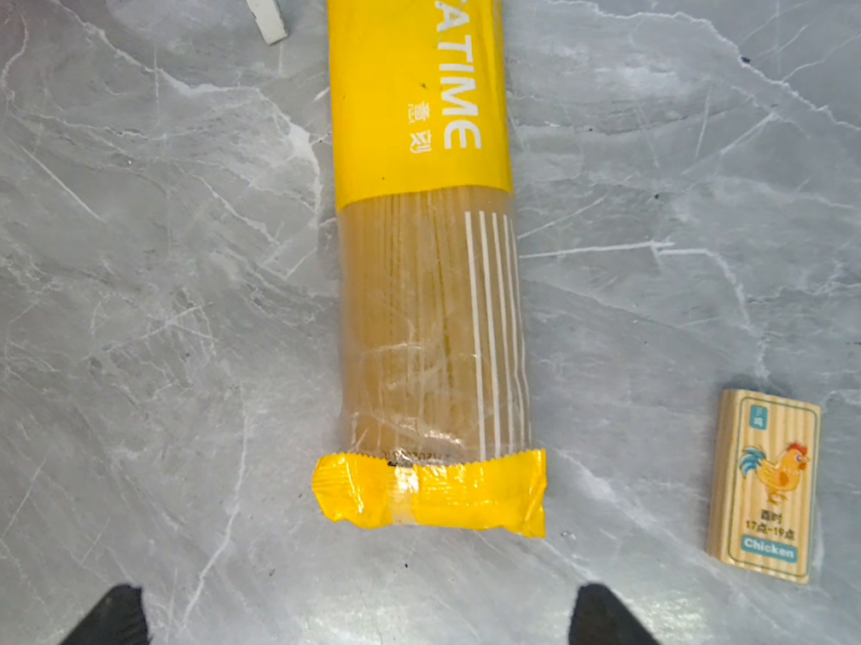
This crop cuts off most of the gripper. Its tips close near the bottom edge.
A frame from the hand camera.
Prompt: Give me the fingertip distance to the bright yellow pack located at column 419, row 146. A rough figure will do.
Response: It's 18 centimetres.

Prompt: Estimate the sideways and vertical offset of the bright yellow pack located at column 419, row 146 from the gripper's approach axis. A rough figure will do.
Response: It's 2 centimetres to the right and 3 centimetres up.

